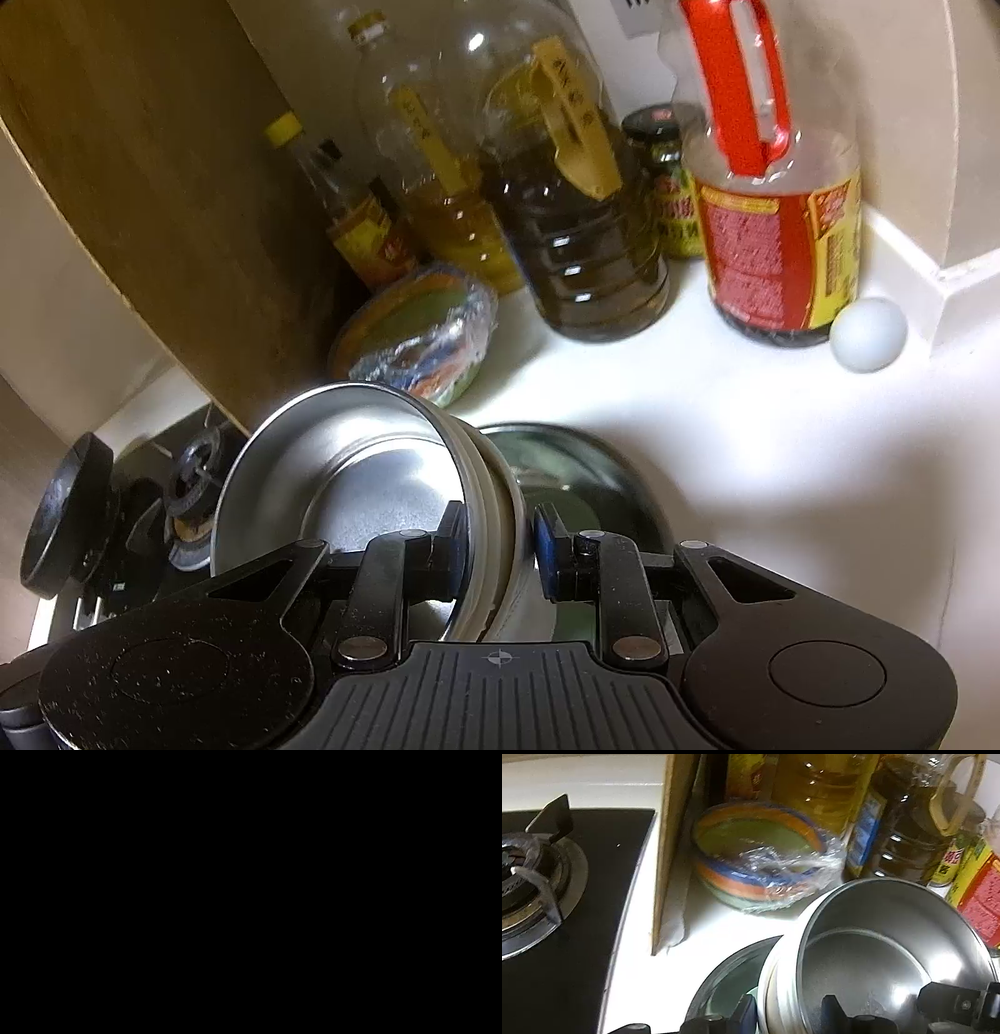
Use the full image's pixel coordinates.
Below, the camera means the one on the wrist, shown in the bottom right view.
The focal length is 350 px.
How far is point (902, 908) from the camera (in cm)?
17.9
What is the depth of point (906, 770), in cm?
30.0
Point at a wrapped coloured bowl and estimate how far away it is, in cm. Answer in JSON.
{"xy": [760, 855], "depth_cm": 29.3}
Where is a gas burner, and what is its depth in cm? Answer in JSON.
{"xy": [505, 883], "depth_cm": 25.7}
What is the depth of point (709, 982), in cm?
25.3
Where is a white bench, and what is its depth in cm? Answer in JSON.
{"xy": [636, 911], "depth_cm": 33.0}
